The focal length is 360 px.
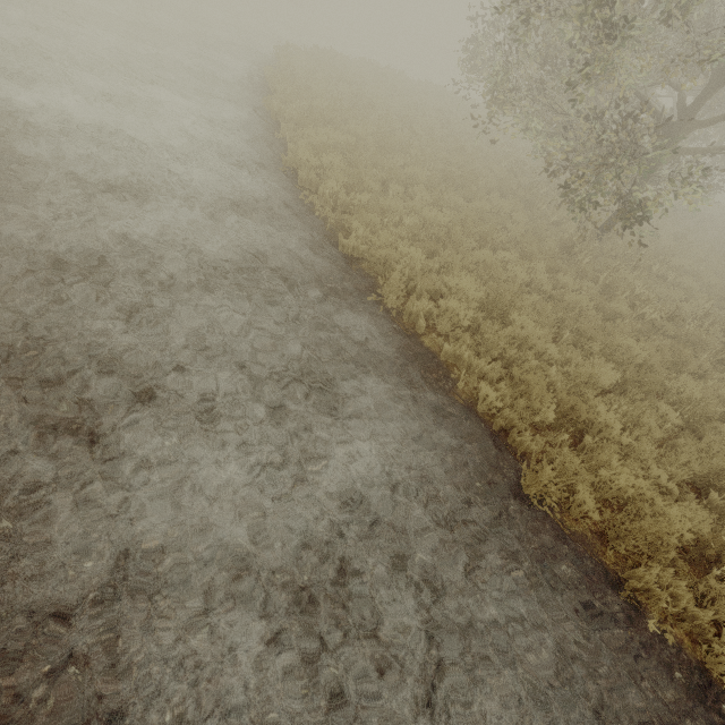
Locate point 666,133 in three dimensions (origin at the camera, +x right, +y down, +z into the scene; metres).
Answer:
(8.56, -6.46, 10.20)

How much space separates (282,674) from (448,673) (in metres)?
1.40

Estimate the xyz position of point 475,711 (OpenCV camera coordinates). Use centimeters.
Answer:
(93, 287, 298)

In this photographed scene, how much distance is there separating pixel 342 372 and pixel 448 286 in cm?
299

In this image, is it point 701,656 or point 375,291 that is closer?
point 701,656

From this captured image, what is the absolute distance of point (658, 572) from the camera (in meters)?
4.06

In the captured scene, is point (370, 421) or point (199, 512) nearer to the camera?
point (199, 512)

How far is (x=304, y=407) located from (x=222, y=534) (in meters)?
1.64

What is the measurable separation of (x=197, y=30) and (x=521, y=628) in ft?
81.2

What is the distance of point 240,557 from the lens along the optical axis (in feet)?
10.5

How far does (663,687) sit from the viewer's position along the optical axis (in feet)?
11.5

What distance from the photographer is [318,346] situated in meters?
5.24

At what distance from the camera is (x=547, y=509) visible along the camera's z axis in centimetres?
442

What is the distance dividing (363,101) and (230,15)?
17141mm

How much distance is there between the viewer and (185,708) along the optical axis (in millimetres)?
2500

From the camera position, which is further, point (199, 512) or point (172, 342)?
point (172, 342)

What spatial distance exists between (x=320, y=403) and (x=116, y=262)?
3.58 m

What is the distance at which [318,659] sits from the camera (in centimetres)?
289

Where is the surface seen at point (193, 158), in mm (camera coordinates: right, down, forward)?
(-3759, -4539, 8047)

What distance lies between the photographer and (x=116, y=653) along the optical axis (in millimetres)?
2566

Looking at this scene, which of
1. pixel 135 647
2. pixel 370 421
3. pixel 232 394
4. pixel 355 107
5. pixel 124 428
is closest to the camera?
pixel 135 647

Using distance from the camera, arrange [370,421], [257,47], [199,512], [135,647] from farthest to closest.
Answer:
[257,47], [370,421], [199,512], [135,647]
